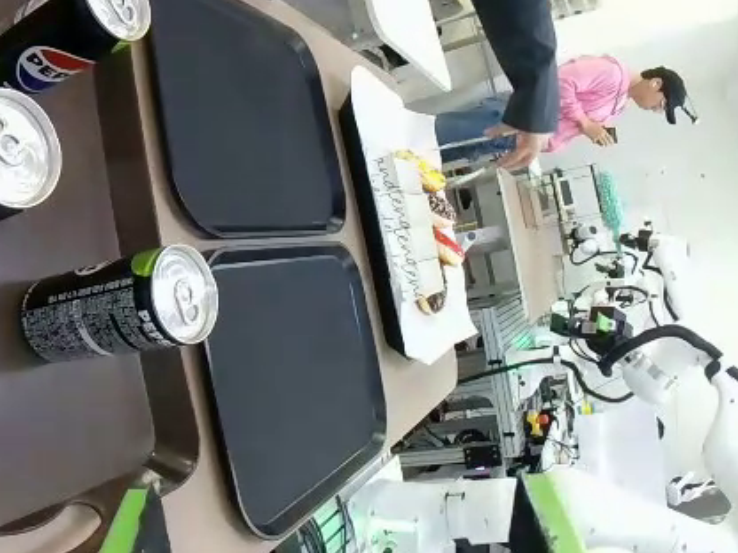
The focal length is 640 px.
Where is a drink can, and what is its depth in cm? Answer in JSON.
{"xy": [153, 298], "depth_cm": 29.8}
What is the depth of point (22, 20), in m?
0.296
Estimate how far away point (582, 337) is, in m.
1.089
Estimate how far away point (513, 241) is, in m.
2.312
